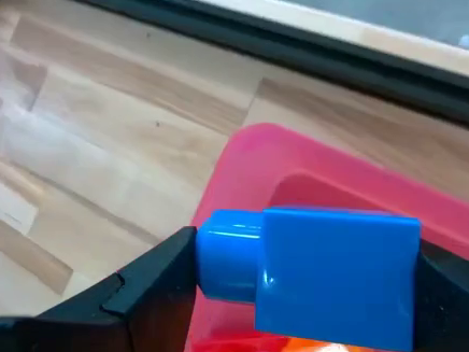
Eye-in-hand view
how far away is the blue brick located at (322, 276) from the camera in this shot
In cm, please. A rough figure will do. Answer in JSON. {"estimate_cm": 9}
